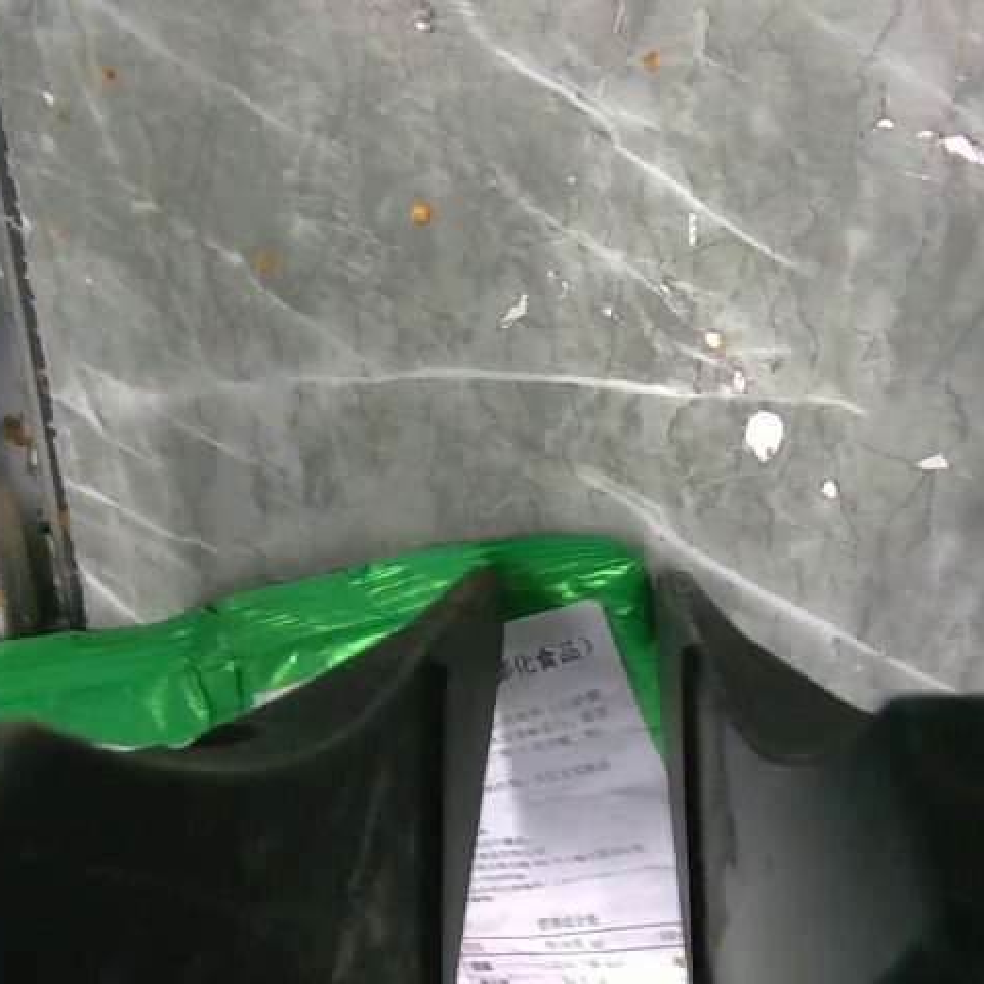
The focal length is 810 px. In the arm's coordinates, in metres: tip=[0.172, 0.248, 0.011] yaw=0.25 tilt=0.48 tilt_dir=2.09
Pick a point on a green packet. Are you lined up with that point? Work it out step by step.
Green packet: at (150, 685)
Spot straight below the gripper: (593, 577)
Gap right in the picture ≈ -0.089 m
Gap up in the picture ≈ -0.026 m
Picture right, in the arm's axes = (cos(yaw), sin(yaw)) = (cos(0.25), sin(0.25)) = (0.969, 0.247)
Picture up, in the arm's axes = (-sin(yaw), cos(yaw)) = (-0.247, 0.969)
Move = gap right · picture right + gap up · picture up = -0.089 · (0.969, 0.247) + (-0.026) · (-0.247, 0.969) = (-0.080, -0.047) m
New position = tip + move = (0.172, 0.248) + (-0.080, -0.047) = (0.092, 0.201) m
Distance to move = √((-0.080)² + (-0.047)²) = 0.093 m
Lined up (within 0.02 m)? 0.093 ≥ 0.02, so no
